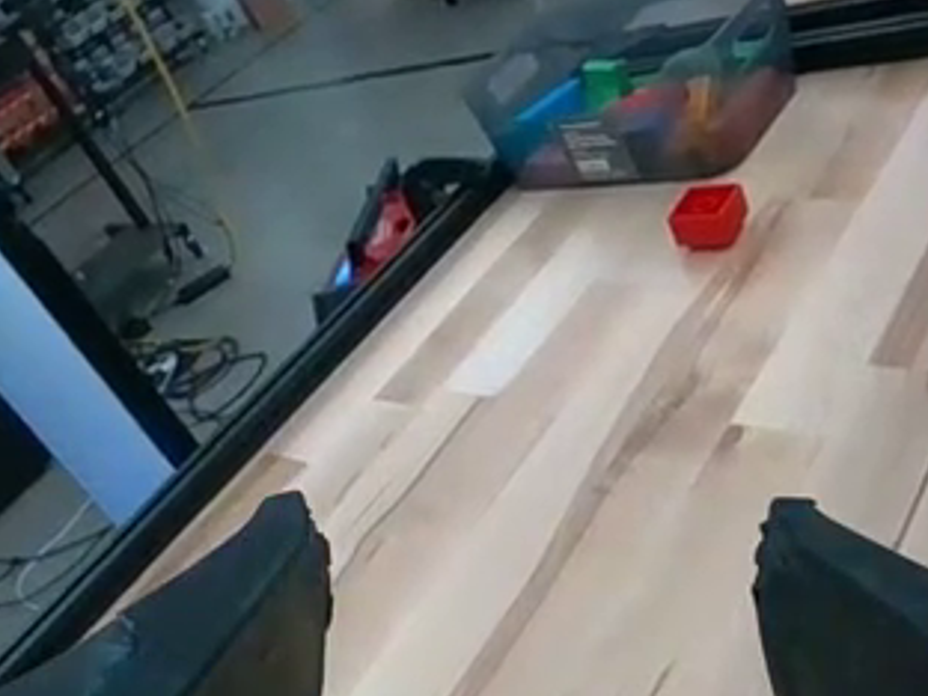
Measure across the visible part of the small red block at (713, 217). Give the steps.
Physical size ≈ 4.1 cm
Endpoints: (670, 217), (748, 217)
Size in the image = 748 - 670 = 78 px
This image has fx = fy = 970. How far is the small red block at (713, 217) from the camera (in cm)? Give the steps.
Depth = focal length × physical size / size in the image = 970 × 4.1 / 78 = 51.0 cm
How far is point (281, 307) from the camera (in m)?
2.817
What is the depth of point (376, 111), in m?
3.864
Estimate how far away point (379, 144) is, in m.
3.535
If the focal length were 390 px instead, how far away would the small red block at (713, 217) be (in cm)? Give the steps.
Depth = focal length × physical size / size in the image = 390 × 4.1 / 78 = 20.5 cm
